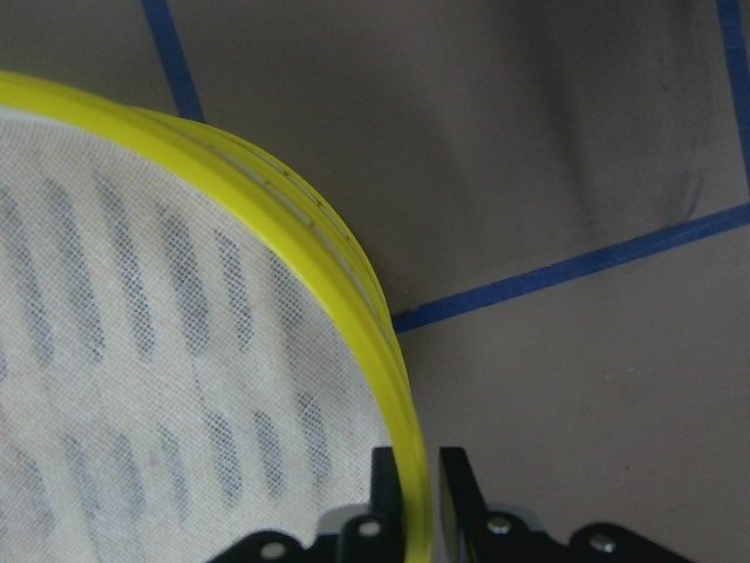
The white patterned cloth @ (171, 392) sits 6.1 in from the camera.
